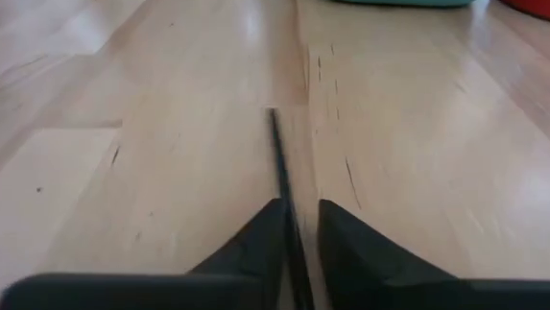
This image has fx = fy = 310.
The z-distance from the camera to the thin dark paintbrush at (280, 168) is 12.2 cm.
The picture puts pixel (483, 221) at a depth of 10.7 cm.
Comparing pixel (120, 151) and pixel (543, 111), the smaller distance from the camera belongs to pixel (120, 151).
